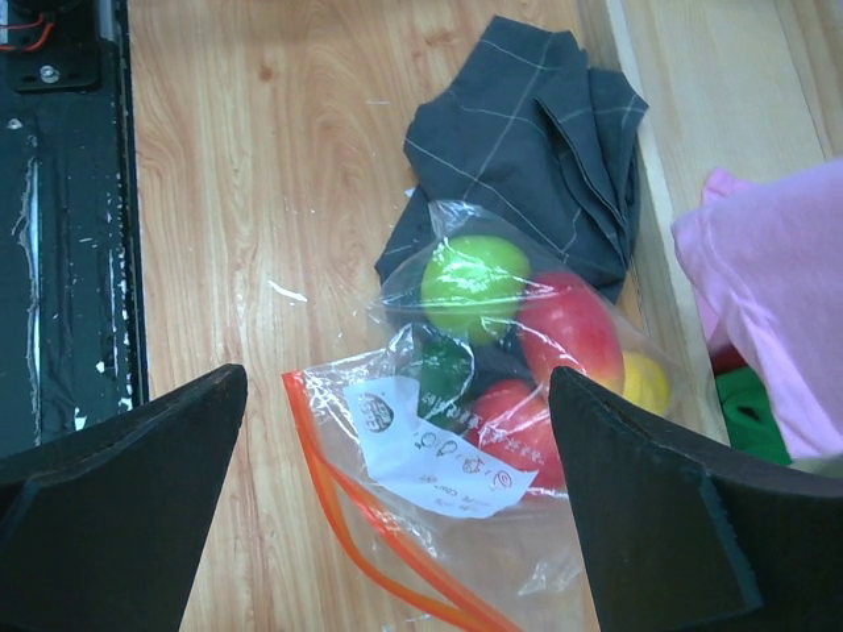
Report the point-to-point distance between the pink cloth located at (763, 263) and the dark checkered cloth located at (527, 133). roughly 0.255 metres
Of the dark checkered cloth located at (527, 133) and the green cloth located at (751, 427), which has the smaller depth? the green cloth
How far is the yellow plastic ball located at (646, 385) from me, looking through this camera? roughly 0.327 metres
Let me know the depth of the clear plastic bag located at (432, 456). roughly 0.296 metres
